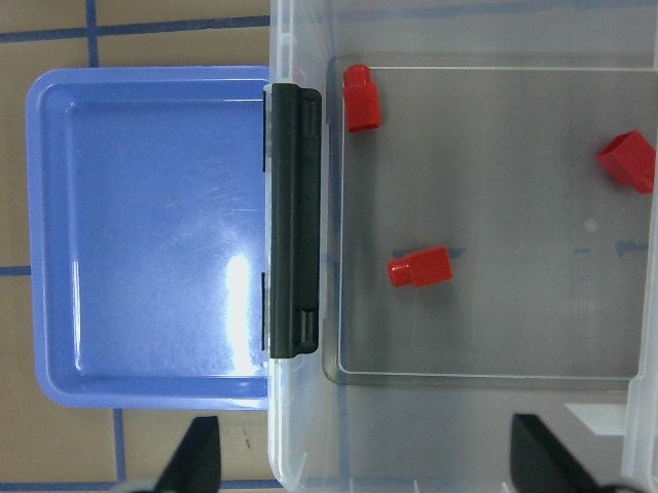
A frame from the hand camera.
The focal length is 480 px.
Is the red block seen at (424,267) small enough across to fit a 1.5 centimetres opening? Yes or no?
No.
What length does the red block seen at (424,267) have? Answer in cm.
5.6 centimetres.
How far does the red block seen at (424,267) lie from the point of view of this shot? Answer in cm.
44.3 centimetres.
